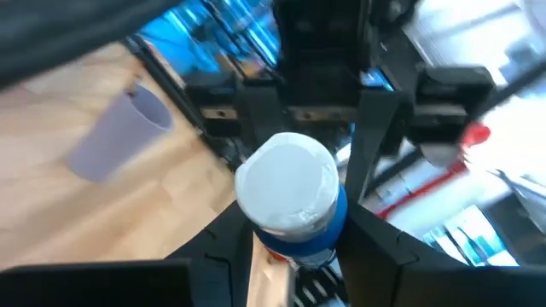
what depth is the white cap seen at column 287, row 178 at
(Unit: m) -> 0.071 m.
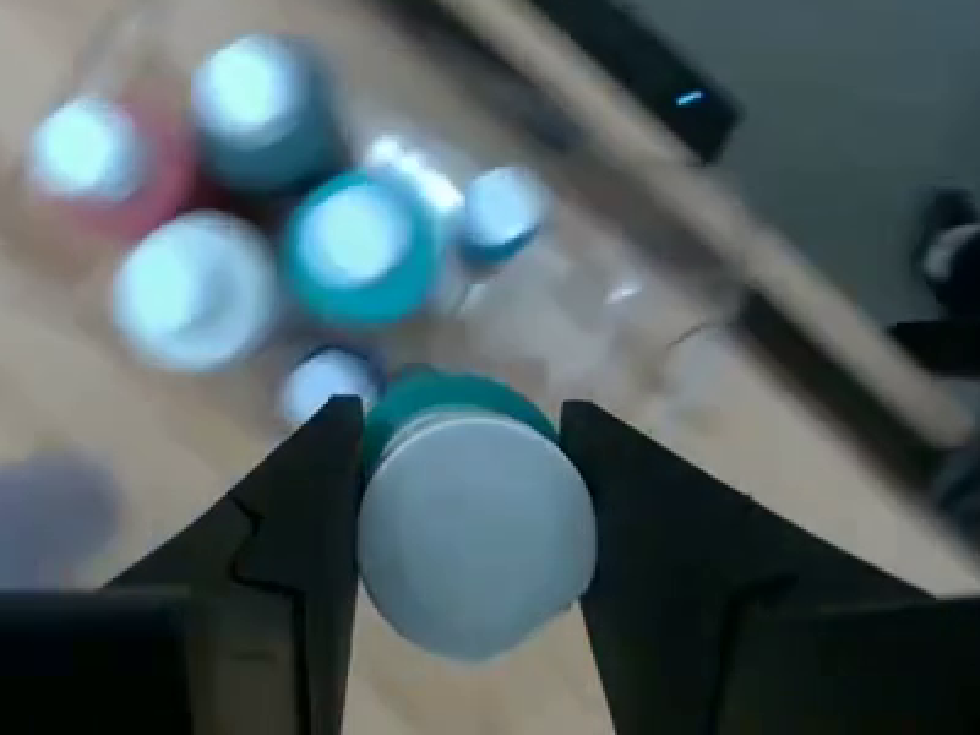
what depth is the white cap seen at column 84, row 162 at
(Unit: m) -> 0.235 m.
